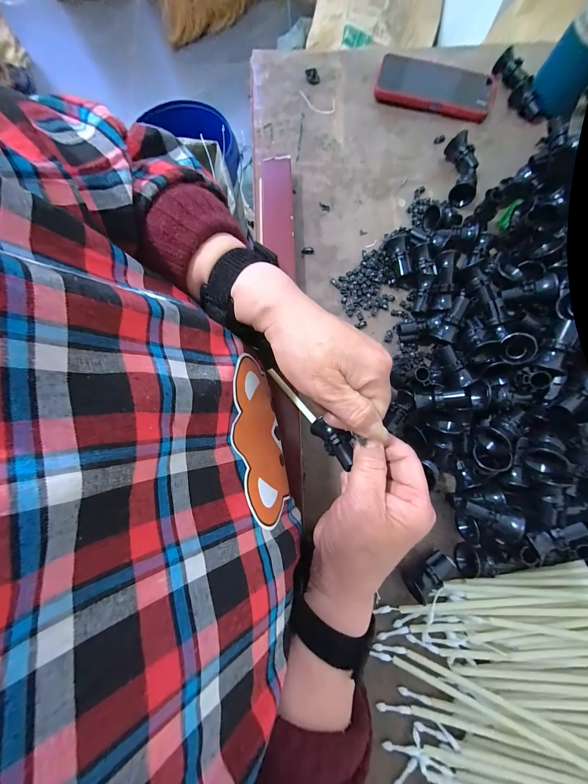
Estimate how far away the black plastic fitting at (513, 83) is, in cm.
40.1
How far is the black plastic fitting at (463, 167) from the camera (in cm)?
36.7
